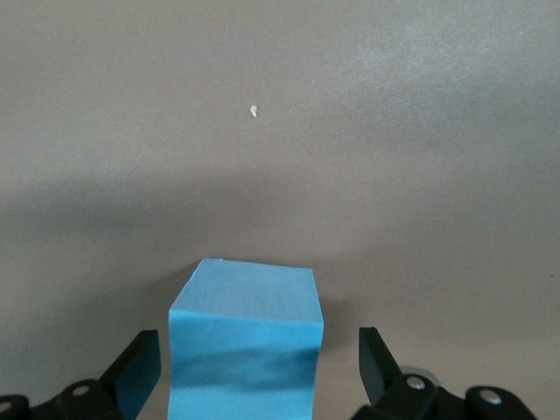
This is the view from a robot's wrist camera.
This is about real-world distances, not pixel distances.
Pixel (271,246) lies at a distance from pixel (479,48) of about 143 millimetres.
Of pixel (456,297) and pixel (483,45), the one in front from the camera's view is pixel (483,45).
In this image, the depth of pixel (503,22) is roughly 161 millimetres.
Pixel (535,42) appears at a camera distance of 163 millimetres.
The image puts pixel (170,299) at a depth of 184 millimetres.
